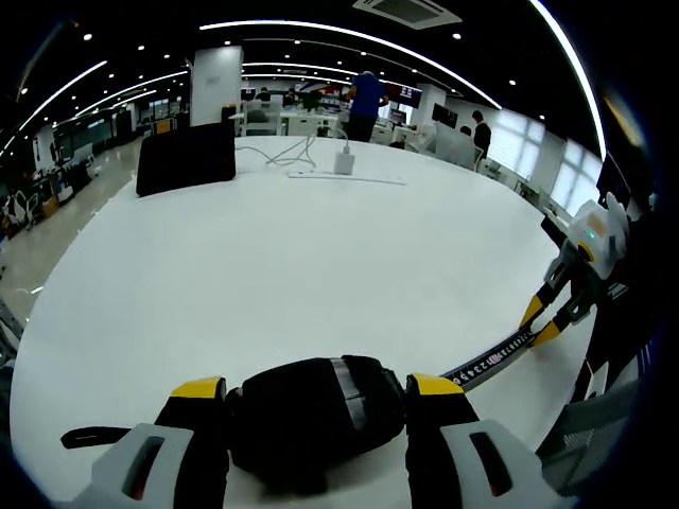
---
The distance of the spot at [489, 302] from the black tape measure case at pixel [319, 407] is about 0.270 m.
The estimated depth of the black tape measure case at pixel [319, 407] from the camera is 0.061 m.
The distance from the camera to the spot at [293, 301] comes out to 0.202 m.
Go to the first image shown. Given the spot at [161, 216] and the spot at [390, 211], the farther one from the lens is the spot at [390, 211].
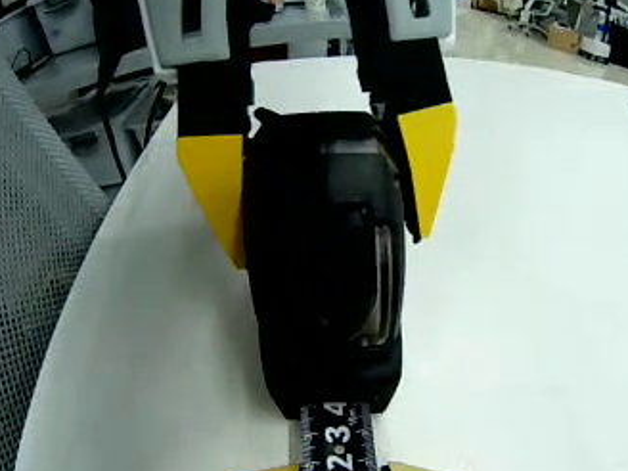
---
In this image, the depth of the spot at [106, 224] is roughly 0.226 m.
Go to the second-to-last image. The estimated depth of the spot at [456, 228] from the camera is 0.379 m.
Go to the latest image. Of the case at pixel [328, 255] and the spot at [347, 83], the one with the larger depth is the spot at [347, 83].
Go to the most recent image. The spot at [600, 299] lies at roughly 0.164 m from the camera.
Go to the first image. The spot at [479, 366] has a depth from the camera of 0.157 m.
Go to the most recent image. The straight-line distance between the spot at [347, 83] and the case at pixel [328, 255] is 0.322 m.
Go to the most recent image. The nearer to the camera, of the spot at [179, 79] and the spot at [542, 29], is the spot at [179, 79].
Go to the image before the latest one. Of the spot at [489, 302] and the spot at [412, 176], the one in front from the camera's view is the spot at [489, 302].
